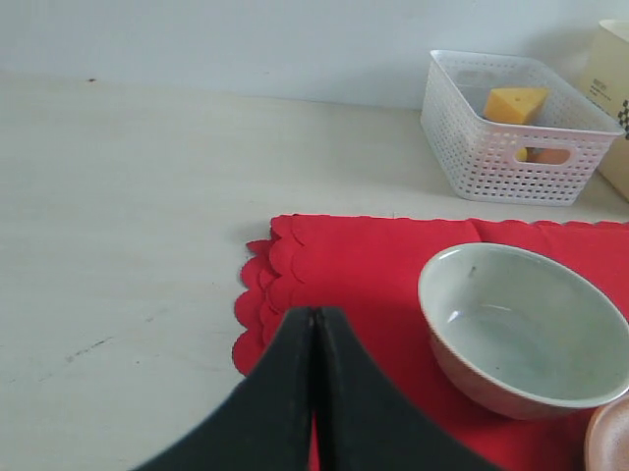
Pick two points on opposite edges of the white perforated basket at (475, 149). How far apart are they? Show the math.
Real size ≈ 21.9 cm
Edges: (422, 122), (615, 138)
Size in the image = √((615 − 422)² + (138 − 122)²) = 194 px
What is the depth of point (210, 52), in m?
0.62
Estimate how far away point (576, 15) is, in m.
0.61
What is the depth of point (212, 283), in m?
0.37
